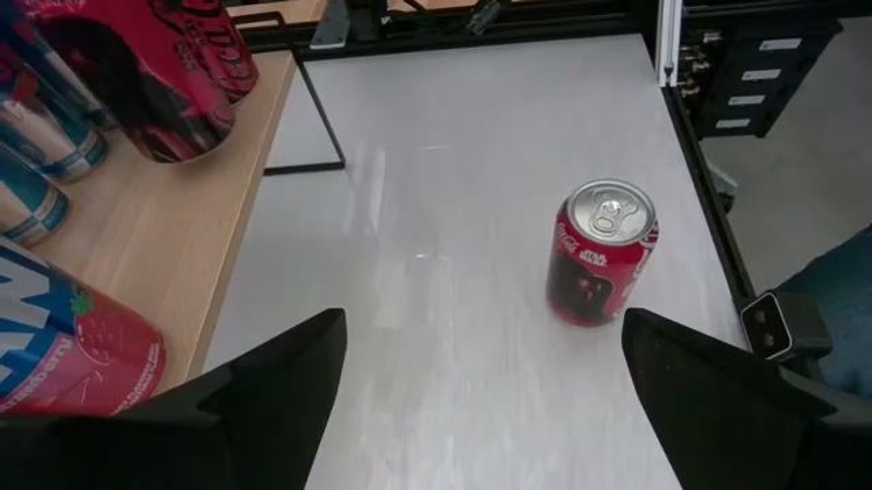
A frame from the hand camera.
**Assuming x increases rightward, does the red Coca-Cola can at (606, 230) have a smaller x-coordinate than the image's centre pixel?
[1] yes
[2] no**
[2]

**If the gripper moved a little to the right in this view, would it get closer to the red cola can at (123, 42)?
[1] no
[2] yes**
[1]

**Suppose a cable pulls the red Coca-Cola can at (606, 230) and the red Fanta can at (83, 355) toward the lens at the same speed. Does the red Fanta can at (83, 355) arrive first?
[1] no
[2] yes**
[2]

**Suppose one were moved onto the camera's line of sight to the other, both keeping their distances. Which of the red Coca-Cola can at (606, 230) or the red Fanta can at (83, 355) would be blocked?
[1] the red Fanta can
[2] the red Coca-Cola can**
[2]

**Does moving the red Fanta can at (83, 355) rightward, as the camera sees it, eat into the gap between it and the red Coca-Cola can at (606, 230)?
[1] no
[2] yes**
[2]

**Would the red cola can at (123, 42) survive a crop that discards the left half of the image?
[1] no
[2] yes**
[1]

